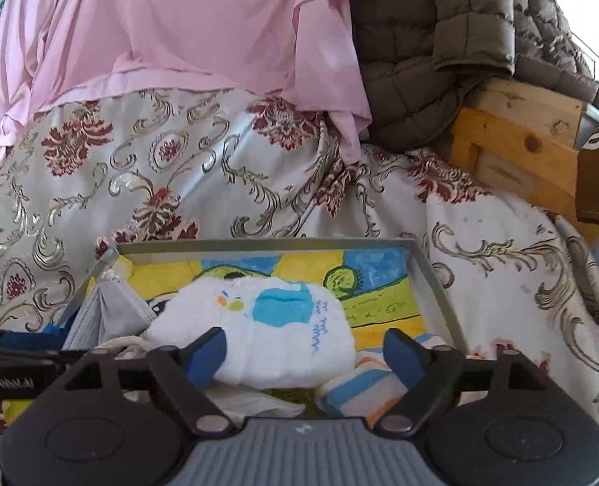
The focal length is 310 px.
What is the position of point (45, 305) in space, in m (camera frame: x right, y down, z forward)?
(-0.299, 0.068, 0.273)

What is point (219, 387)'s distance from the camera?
0.498ft

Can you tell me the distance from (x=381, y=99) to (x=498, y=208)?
305 millimetres

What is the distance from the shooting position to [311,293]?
205 millimetres

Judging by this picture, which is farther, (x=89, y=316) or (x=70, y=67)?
(x=70, y=67)

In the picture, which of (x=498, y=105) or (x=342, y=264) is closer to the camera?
(x=342, y=264)

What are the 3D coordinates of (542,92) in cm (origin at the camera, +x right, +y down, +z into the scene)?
(34.6, -22.3, 31.0)

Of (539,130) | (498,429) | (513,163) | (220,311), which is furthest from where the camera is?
(513,163)

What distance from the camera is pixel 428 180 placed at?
0.358 m

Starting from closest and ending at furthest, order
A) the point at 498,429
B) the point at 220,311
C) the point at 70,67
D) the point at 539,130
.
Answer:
1. the point at 498,429
2. the point at 220,311
3. the point at 539,130
4. the point at 70,67

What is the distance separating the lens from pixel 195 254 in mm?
336

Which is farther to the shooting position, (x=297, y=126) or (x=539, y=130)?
(x=297, y=126)

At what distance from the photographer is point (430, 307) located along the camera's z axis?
258 millimetres

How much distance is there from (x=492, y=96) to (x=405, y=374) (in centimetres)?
49.8

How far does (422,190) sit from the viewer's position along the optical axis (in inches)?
15.34

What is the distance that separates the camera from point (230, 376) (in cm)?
14.8

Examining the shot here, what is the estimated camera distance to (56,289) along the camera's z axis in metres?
0.300

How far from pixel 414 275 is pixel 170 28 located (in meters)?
0.790

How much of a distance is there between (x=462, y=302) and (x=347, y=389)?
15.6cm

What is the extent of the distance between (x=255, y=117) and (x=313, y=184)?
13.6cm

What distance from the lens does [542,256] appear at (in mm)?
228

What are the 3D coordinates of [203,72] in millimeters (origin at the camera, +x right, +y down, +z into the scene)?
(-201, -360, 568)

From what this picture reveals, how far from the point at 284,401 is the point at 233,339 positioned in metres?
0.045
